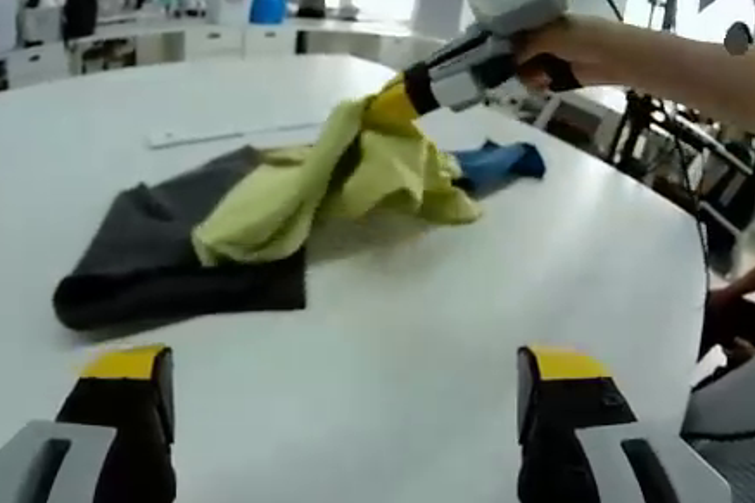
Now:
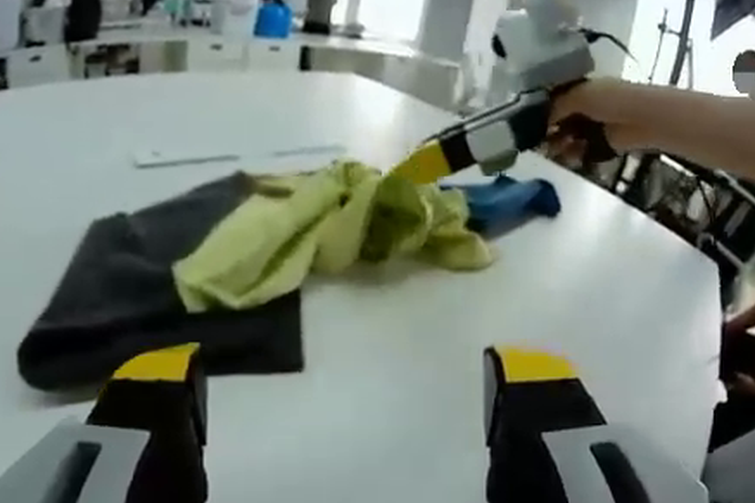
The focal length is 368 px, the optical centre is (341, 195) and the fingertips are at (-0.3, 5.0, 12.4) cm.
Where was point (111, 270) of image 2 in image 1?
[136, 231]
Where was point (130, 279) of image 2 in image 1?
[153, 239]
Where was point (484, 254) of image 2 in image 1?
[470, 210]
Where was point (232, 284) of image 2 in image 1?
[243, 243]
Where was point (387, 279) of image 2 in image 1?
[383, 232]
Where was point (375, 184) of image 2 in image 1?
[371, 145]
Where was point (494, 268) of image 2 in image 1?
[481, 222]
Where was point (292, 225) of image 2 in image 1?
[298, 189]
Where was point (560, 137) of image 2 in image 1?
[530, 75]
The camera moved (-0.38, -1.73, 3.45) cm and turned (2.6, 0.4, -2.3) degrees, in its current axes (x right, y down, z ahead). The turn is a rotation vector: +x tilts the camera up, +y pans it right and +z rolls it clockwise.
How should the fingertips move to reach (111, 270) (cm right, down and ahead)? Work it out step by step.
Same point in image 1: (136, 231)
Lens distortion: too large to triangulate
Depth by eye ≈ 21.4 cm
Right of the camera ≈ -15.9 cm
Down from the camera ≈ 5.2 cm
Offset = (right, down, depth) − fingertips = (-15.9, 5.2, 21.4) − (-0.3, 5.0, 12.4) = (-15.6, 0.2, 9.0) cm
Would the fingertips close on that exact spot? no
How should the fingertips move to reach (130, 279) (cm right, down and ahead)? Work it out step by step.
Same point in image 1: (153, 239)
Lens distortion: too large to triangulate
Depth by eye ≈ 21.3 cm
Right of the camera ≈ -14.2 cm
Down from the camera ≈ 5.6 cm
Offset = (right, down, depth) − fingertips = (-14.2, 5.6, 21.3) − (-0.3, 5.0, 12.4) = (-13.9, 0.6, 8.9) cm
Would the fingertips close on that exact spot? no
